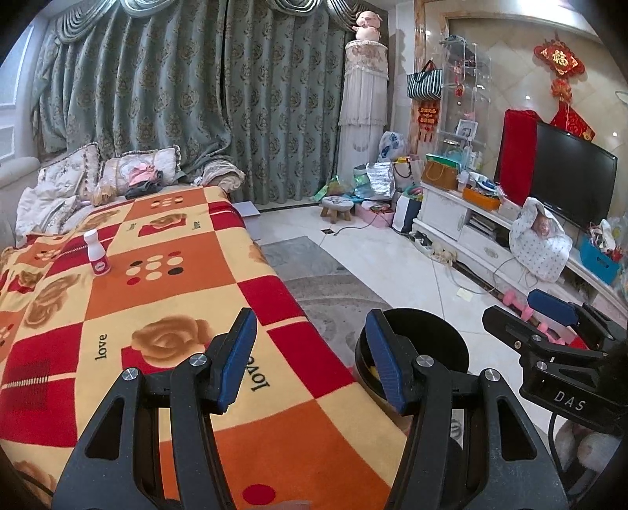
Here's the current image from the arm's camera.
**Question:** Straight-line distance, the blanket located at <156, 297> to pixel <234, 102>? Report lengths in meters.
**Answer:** 1.91

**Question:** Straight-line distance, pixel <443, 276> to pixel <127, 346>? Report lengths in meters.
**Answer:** 1.58

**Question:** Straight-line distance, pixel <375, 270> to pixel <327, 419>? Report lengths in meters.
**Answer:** 1.23

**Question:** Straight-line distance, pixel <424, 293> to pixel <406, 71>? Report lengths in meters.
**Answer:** 2.11

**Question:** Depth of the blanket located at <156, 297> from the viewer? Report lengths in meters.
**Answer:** 0.38

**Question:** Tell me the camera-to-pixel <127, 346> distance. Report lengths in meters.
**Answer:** 0.28

